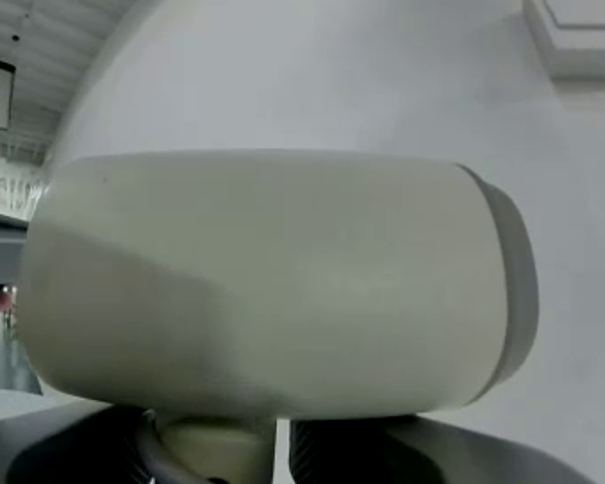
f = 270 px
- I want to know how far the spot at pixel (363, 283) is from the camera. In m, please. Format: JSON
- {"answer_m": 0.052}
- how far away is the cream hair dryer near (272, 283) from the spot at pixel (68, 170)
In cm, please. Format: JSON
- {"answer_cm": 5.8}
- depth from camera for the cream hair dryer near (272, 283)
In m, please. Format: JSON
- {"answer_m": 0.050}
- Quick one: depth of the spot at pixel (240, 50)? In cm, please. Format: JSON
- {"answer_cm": 40.0}
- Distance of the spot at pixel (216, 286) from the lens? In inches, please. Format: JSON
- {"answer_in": 1.9}
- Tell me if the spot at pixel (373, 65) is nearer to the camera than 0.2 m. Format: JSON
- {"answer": false}
